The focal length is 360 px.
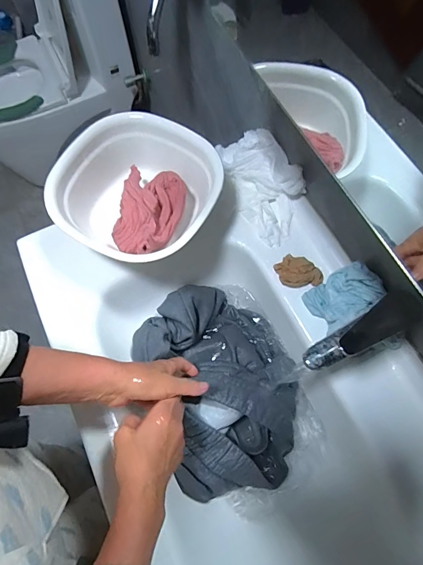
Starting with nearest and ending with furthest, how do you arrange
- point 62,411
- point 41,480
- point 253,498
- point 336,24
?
point 41,480
point 253,498
point 62,411
point 336,24

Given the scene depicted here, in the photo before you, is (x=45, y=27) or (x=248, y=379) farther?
(x=45, y=27)

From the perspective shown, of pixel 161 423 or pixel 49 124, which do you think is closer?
pixel 161 423

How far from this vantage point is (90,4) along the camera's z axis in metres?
1.036

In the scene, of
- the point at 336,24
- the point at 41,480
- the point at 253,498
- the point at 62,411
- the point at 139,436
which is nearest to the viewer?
the point at 139,436

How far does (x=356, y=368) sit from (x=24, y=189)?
1536 mm

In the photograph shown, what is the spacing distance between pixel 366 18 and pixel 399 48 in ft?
0.594

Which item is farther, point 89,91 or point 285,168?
point 89,91

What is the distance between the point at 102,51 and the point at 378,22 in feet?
3.446

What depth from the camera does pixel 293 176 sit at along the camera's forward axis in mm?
580

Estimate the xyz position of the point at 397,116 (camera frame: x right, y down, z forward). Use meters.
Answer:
(0.824, -0.733, 1.590)

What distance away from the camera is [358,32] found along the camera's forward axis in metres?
1.469

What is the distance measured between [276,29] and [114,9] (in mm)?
1041

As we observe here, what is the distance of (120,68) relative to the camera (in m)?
1.206

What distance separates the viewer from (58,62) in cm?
122.4

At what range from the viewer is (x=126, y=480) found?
0.373 metres

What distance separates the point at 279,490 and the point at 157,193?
0.515 metres

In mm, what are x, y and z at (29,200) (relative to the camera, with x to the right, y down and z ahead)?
(-780, -353, 1542)

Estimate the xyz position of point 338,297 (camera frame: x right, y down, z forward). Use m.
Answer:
(0.187, 0.022, 0.527)

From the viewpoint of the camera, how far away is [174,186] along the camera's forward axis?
0.576 metres

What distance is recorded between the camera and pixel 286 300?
0.586 m

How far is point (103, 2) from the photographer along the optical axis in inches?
40.66

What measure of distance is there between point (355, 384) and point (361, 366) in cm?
2.7
